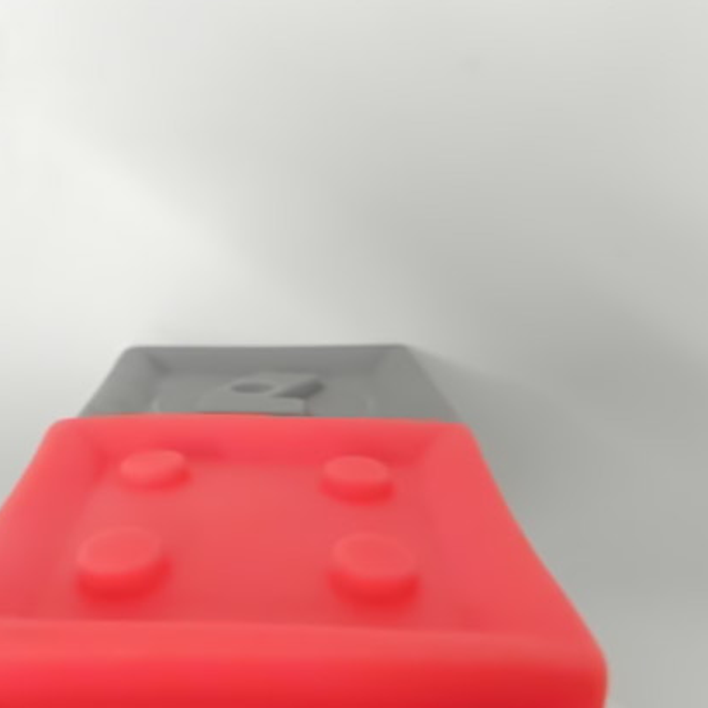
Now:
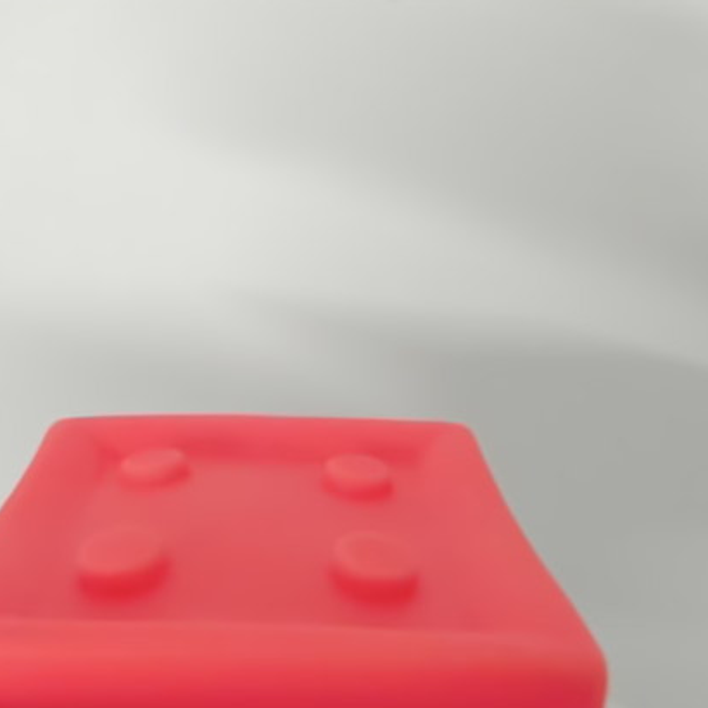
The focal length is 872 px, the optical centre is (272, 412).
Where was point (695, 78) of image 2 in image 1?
out of view
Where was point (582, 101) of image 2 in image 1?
out of view
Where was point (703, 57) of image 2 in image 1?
out of view
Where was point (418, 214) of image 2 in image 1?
out of view
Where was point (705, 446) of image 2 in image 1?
out of view
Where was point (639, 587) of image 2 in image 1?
out of view
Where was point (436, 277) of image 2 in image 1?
out of view
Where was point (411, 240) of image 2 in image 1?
out of view
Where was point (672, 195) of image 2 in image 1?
out of view
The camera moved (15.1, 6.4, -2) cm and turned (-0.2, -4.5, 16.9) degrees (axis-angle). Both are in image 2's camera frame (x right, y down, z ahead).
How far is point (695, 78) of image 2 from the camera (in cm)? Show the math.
In image 1: out of view, so can't triangulate
Depth ≈ 19.0 cm
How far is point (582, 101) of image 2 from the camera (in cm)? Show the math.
In image 1: out of view, so can't triangulate
Depth ≈ 19.1 cm
